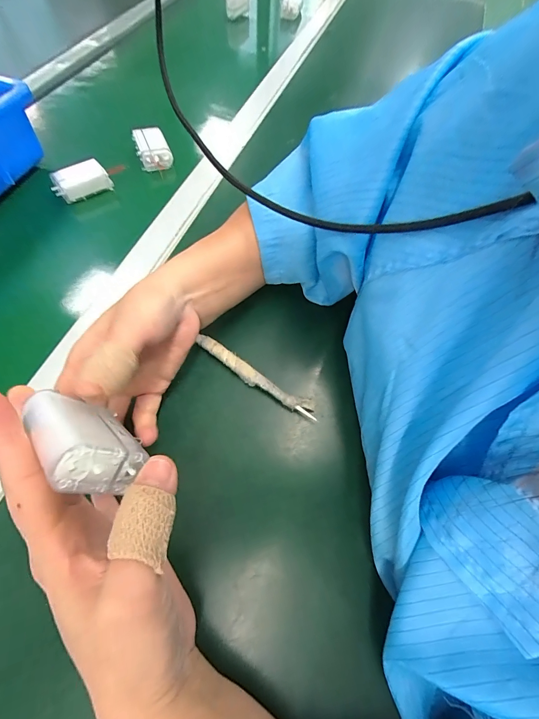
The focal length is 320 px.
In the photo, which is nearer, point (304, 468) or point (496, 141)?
point (496, 141)

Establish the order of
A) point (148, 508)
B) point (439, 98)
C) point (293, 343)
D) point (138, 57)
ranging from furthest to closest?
1. point (138, 57)
2. point (293, 343)
3. point (439, 98)
4. point (148, 508)

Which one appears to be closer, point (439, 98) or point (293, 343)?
point (439, 98)

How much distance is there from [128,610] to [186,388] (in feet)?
0.574

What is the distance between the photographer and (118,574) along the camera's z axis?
11.7 centimetres

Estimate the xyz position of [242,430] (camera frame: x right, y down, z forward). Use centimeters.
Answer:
(-2.2, 6.0, 26.4)

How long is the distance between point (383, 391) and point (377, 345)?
32 mm

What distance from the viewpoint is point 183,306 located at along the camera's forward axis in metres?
0.235

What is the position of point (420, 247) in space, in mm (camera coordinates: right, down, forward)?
(92, -67, 203)

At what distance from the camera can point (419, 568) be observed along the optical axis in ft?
0.506

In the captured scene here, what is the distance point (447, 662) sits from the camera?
0.451ft

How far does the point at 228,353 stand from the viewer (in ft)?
0.927

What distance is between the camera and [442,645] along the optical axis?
14.2 centimetres

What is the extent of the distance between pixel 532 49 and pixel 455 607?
0.265 meters

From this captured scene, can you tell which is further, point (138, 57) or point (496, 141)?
point (138, 57)

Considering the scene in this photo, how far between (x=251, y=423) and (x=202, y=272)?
0.412ft

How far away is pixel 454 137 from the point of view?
189 mm

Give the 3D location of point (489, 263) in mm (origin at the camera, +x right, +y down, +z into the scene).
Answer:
(115, -49, 176)

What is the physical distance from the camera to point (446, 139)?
0.631 feet

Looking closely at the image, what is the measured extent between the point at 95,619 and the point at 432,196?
0.867ft

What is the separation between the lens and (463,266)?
0.186 m

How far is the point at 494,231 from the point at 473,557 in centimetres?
16.0

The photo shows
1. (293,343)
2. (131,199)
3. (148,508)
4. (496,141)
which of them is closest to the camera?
(148,508)
